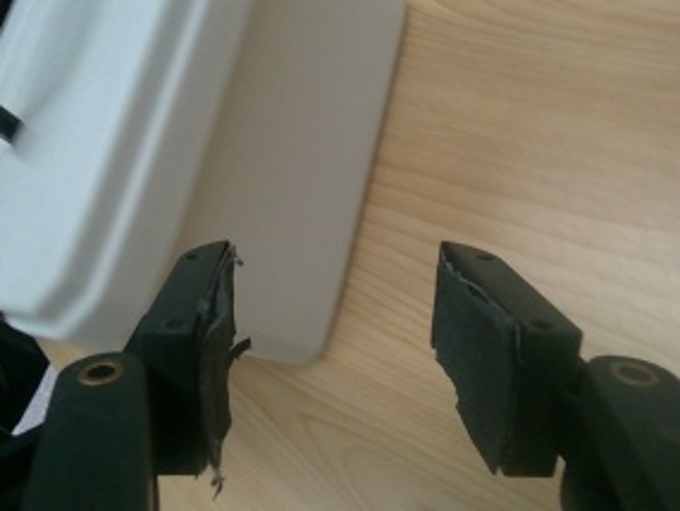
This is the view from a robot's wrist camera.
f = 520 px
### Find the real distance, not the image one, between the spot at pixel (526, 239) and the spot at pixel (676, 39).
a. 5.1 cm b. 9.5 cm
b. 9.5 cm

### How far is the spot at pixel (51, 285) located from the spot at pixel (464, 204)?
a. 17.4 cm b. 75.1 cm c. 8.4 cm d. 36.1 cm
a. 17.4 cm

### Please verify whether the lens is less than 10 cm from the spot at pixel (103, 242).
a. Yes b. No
b. No

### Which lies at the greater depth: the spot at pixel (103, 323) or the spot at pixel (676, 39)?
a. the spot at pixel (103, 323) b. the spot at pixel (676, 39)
b. the spot at pixel (676, 39)

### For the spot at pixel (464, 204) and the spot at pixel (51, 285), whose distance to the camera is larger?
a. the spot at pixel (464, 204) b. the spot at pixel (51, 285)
a. the spot at pixel (464, 204)

